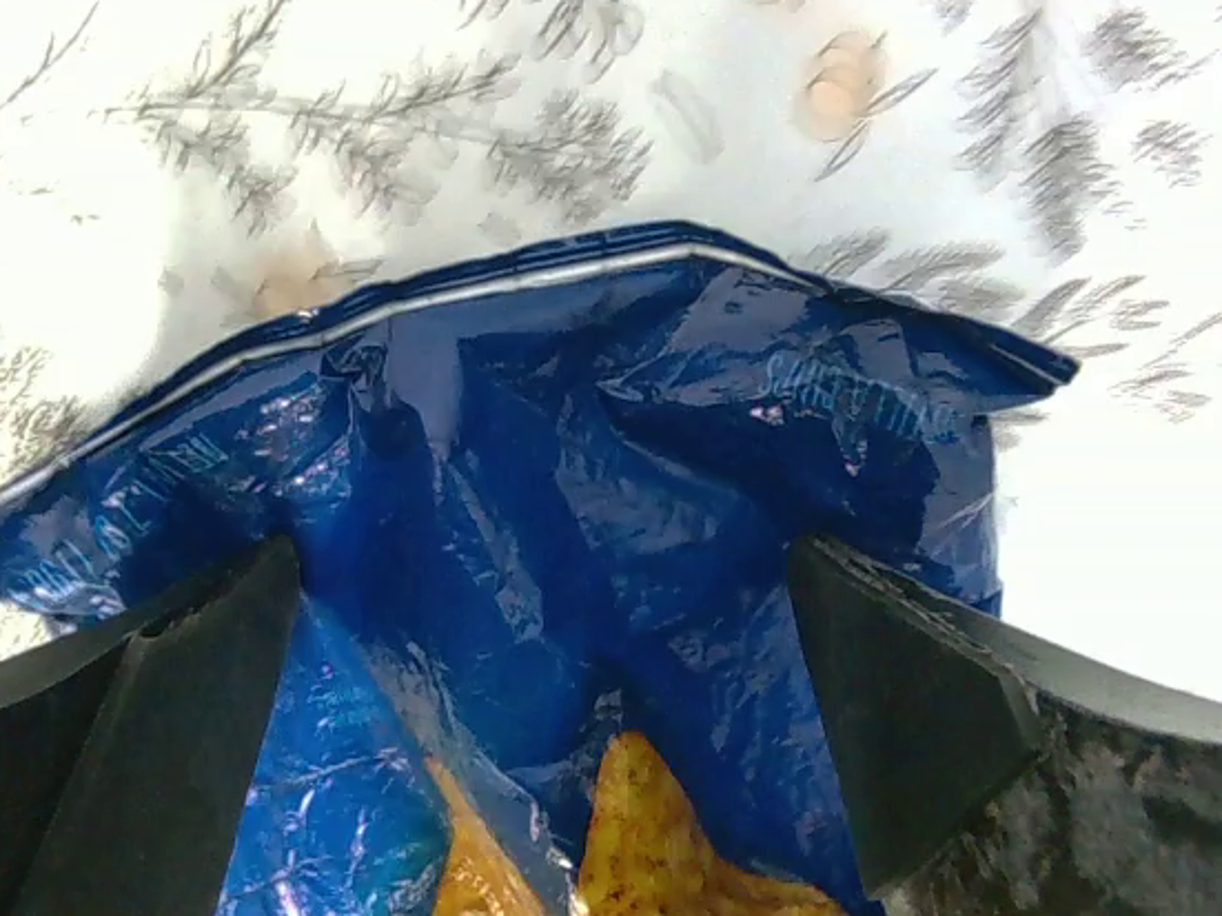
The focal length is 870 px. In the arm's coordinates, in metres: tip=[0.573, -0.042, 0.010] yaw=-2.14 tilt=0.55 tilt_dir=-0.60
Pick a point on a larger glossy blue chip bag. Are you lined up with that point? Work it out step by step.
Larger glossy blue chip bag: at (606, 475)
Spot straight below the gripper: (542, 548)
Offset right in the image ≈ 0.010 m
Offset up in the image ≈ 0.020 m
Image right, in the arm's axes = (cos(yaw), sin(yaw)) = (cos(-2.14), sin(-2.14)) = (-0.539, -0.842)
Image up, in the arm's axes = (-sin(yaw), cos(yaw)) = (0.842, -0.539)
Move = offset right · image right + offset up · image up = 0.010 · (-0.539, -0.842) + 0.020 · (0.842, -0.539) = (0.011, -0.019) m
Goal = tip + move = (0.573, -0.042) + (0.011, -0.019) = (0.584, -0.061) m
Length of the move = √(0.011² + (-0.019)²) = 0.022 m
Lined up (within 0.02 m)? 0.022 ≥ 0.02, so no
